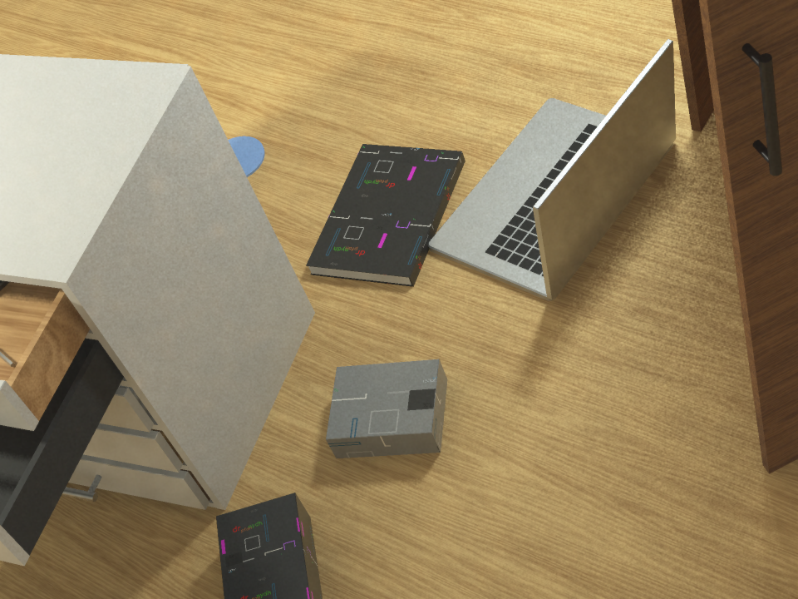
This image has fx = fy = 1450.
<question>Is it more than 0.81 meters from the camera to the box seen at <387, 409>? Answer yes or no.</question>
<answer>Yes</answer>
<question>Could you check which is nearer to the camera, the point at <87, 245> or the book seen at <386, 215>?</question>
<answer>The point at <87, 245></answer>
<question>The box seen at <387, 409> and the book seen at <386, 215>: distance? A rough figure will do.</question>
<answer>0.4 meters</answer>
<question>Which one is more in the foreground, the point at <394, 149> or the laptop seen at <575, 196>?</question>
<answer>The laptop seen at <575, 196></answer>
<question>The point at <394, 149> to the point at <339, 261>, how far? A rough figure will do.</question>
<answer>0.2 meters</answer>
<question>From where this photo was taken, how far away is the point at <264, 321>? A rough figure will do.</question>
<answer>1.9 meters</answer>
